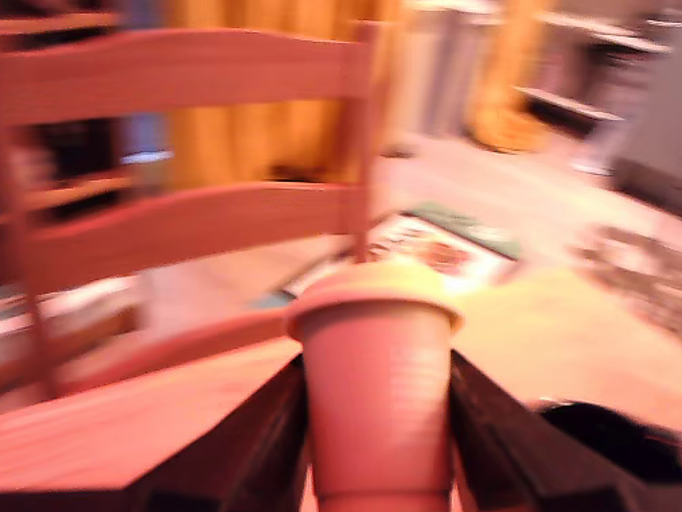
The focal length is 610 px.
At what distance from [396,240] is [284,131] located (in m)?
0.471

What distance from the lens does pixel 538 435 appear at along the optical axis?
0.089 meters

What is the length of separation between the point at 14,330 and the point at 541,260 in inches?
55.50

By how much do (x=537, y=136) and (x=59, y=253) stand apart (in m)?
2.386

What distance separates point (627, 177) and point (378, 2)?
121.6cm

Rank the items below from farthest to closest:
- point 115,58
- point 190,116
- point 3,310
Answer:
point 190,116, point 3,310, point 115,58

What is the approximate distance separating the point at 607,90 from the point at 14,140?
100.11 inches

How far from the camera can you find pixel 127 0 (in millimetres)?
1082

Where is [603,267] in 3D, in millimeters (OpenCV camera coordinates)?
(806, 35, 1862)

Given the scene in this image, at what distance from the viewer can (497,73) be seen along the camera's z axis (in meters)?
2.359

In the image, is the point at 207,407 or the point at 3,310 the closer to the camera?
the point at 207,407

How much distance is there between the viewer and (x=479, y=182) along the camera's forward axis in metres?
2.248

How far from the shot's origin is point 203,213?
0.518m

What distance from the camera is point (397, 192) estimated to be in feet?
6.993

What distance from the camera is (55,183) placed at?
45.47 inches

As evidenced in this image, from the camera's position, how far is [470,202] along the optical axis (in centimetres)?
211.0

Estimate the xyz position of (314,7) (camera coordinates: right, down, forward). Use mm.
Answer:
(-66, -613, 1482)

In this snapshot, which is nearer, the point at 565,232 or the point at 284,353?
the point at 284,353

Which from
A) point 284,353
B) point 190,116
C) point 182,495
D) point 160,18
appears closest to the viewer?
point 182,495

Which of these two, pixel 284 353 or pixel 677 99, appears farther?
pixel 677 99

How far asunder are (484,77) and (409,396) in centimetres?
246.4

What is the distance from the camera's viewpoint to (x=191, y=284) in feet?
5.203

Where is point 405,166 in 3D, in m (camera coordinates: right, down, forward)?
(0.248, -0.344, 2.310)
